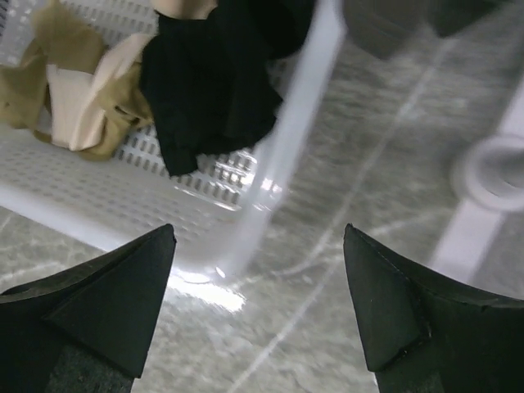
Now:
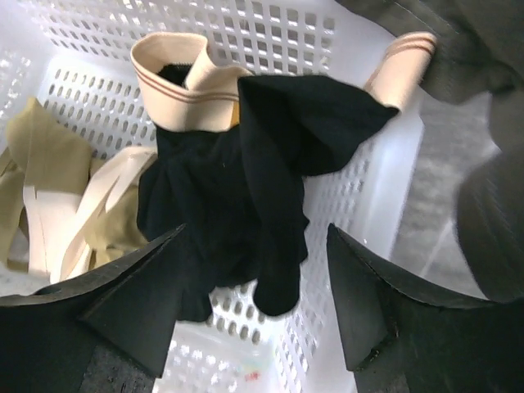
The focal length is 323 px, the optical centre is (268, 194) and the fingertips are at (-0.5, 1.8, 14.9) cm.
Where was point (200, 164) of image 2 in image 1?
[190, 36]
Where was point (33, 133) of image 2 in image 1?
[55, 22]
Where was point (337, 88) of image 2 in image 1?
out of view
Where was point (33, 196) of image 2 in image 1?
[56, 72]
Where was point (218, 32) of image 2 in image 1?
out of view
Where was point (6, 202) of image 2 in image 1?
[33, 80]
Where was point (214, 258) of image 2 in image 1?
[200, 119]
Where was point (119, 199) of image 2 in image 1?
[125, 71]
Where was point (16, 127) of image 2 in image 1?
[40, 18]
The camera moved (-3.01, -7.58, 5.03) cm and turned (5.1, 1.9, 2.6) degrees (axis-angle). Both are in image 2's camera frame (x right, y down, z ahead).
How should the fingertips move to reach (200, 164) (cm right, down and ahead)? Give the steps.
In image 1: (190, 36)
Lens distortion: small
Without the rotation = (190, 36) rotated by (-5.1, -1.9, -2.6) degrees = (175, 73)
Disparity in y = 73 - 164 = -91 px
Pixels from centre = 73 - 194 = -121 px
Depth = (focal length * move down - pixels from centre * move ahead) / disparity = (323 * (-7.58) - (-121) * 5.03) / (-91) = (-2448.34 - (-608.63)) / (-91) = -1839.71 / (-91) = 20.2 cm
Right of the camera = (x - centre x) * depth / focal length = (200 - 268) * 20.2 / 323 = -4.3 cm
Down from the camera = (y - centre y) * depth / focal length = (164 - 194) * 20.2 / 323 = -1.9 cm
Offset = (right, down, depth) - fingertips = (-4.3, -1.9, 20.2) - (-0.5, 1.8, 14.9) = (-3.8, -3.7, 5.3) cm
Between the fingers? no
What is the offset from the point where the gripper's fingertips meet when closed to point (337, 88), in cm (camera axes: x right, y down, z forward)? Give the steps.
In image 1: out of view, so can't triangulate
Estimated depth ≈ 13.0 cm
Right of the camera = (x - centre x) * depth / focal length = (337 - 268) * 13.0 / 323 = 2.8 cm
Down from the camera = (y - centre y) * depth / focal length = (88 - 194) * 13.0 / 323 = -4.3 cm
Offset = (right, down, depth) - fingertips = (2.8, -4.3, 13.0) - (-0.5, 1.8, 14.9) = (3.3, -6.1, -1.9) cm
Between the fingers? no
